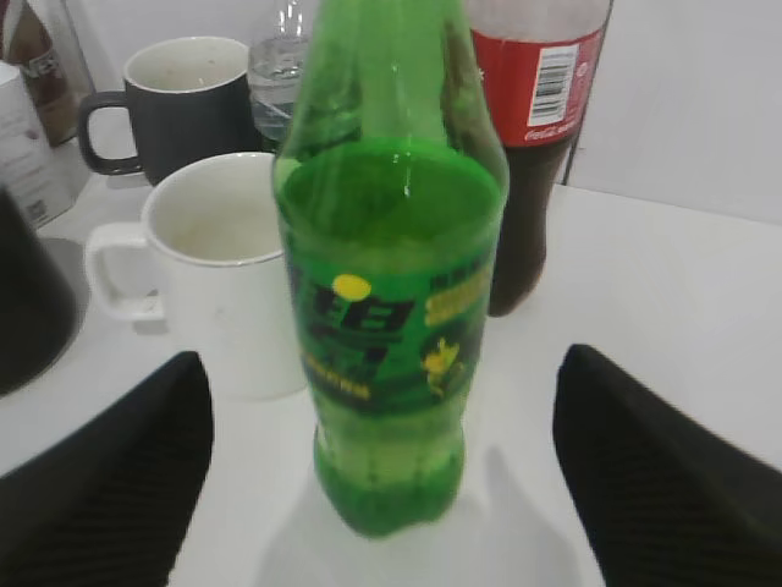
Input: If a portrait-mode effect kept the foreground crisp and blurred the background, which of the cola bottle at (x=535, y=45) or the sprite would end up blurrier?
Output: The cola bottle.
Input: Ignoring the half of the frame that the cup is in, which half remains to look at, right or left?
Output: Right.
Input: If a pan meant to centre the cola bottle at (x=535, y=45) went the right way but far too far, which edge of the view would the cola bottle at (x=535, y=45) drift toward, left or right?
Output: Left.
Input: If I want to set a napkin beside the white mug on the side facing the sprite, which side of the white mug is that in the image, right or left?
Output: Right.
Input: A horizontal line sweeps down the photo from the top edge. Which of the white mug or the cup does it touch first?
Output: The cup.
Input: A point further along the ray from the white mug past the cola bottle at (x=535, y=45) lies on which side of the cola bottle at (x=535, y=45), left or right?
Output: Right.
